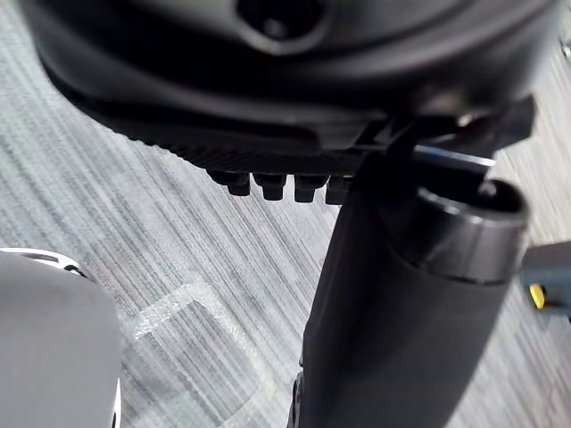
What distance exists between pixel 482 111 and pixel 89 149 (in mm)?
619

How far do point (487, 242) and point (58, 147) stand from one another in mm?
636

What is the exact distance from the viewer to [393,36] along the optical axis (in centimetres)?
3.5

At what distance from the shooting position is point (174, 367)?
1.691 feet

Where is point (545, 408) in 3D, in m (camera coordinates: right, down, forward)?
(1.078, 0.786, 1.122)

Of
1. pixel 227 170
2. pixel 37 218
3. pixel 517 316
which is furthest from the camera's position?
pixel 517 316

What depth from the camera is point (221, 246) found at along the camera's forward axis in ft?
1.93

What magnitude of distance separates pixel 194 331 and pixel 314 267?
1.036 ft

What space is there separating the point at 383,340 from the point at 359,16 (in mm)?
56

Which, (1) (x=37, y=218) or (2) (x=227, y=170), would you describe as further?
(1) (x=37, y=218)

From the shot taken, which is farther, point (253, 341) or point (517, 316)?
point (517, 316)

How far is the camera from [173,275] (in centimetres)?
53.5

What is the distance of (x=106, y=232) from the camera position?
1.606 ft

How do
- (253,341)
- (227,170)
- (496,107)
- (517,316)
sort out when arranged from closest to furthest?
(496,107) < (227,170) < (253,341) < (517,316)

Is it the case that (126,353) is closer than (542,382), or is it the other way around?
(126,353)

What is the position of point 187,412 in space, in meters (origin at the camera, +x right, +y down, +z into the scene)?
(-0.211, 0.358, 0.516)

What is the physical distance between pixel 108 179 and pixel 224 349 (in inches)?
16.01

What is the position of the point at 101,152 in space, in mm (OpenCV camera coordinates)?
(-365, -141, 498)

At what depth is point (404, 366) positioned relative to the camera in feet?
0.15

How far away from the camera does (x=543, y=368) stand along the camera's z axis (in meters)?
1.16

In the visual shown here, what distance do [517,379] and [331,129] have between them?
1441 millimetres

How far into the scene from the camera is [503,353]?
1011 millimetres

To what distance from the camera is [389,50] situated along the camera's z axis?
0.04 m
